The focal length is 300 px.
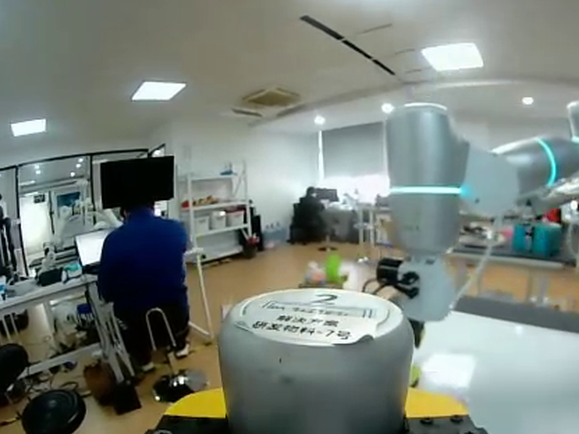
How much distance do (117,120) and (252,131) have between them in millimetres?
2528

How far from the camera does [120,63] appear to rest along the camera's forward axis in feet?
7.901

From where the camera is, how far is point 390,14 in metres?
1.991

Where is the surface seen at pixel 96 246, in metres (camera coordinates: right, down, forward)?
(-1.347, 0.148, 1.731)

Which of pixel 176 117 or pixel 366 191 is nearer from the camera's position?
pixel 176 117

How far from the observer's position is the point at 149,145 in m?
5.276

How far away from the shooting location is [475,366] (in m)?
0.404

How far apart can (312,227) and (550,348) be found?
17.982 feet

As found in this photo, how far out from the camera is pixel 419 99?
399.1 centimetres

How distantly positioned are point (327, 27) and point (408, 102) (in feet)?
7.976

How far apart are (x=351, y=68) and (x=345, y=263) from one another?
2.762 meters

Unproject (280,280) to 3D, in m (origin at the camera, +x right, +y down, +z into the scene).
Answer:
(-0.118, 0.791, 3.643)

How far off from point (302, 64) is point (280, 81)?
0.562m

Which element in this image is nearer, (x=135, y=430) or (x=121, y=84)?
(x=135, y=430)

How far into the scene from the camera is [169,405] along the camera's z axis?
1.345 metres

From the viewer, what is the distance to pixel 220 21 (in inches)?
82.83

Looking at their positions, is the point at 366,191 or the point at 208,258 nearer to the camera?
the point at 208,258

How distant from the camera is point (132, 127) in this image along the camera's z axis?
463.8 cm

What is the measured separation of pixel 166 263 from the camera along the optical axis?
1.320 m

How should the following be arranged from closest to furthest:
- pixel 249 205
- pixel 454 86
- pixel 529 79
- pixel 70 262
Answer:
pixel 70 262 → pixel 529 79 → pixel 454 86 → pixel 249 205

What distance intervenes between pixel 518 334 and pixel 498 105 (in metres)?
4.589

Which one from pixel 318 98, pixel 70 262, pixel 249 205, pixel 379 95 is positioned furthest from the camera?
pixel 249 205

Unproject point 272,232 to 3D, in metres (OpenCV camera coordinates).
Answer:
(-0.342, 0.311, 5.789)
